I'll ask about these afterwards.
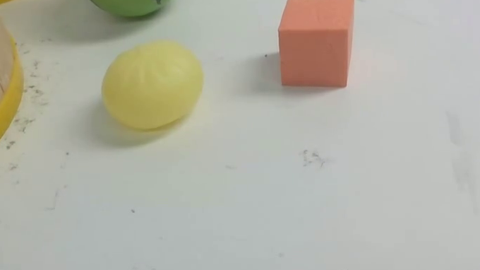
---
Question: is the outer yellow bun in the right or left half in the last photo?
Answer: left

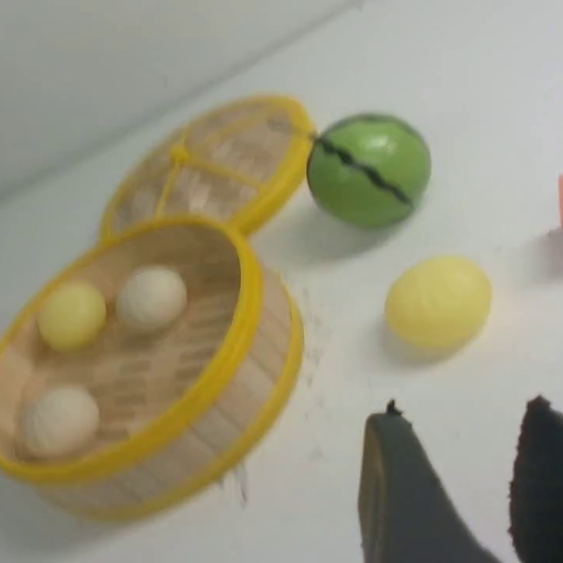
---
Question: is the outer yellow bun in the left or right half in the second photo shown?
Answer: right

